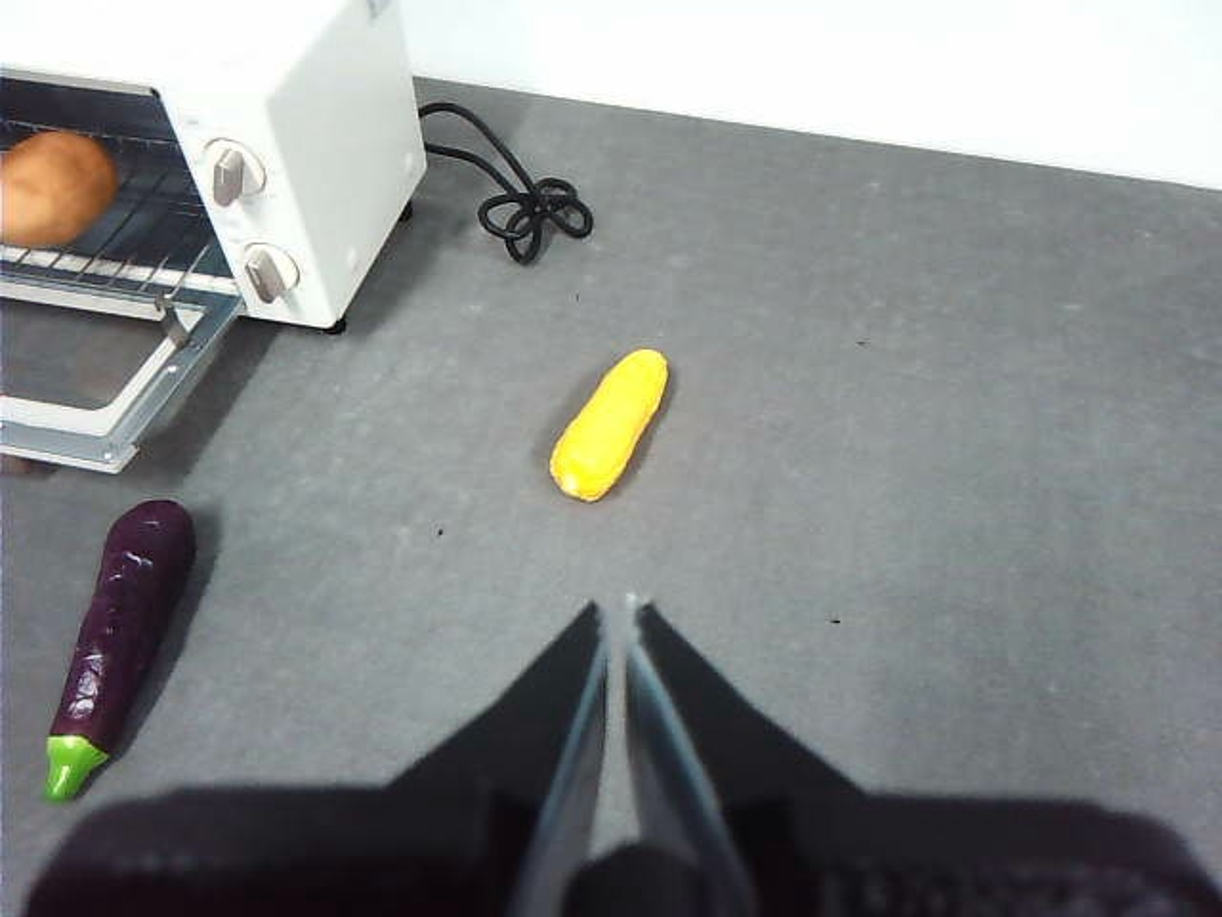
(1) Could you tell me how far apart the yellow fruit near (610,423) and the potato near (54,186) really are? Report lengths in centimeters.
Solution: 37.6 cm.
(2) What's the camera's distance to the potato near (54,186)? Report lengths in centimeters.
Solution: 53.7 cm.
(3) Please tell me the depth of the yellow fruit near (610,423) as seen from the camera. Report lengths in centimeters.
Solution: 54.8 cm.
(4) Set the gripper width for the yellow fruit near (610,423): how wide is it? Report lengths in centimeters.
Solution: 4.3 cm.
